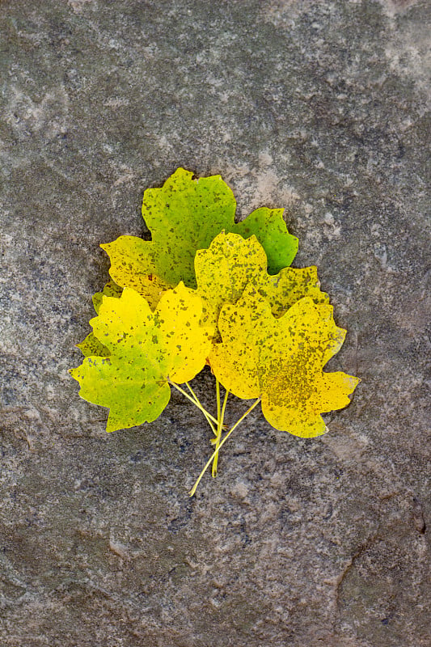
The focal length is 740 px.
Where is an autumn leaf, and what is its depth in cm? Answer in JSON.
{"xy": [190, 233], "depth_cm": 33.9}
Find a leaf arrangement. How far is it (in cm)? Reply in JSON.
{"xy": [211, 316], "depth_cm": 33.0}
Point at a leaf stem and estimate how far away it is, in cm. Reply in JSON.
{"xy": [221, 445], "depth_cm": 35.2}
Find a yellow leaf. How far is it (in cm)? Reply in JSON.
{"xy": [143, 354], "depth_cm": 32.5}
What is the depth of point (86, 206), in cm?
35.7
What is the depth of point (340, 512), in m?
0.367
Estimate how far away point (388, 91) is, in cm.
36.1
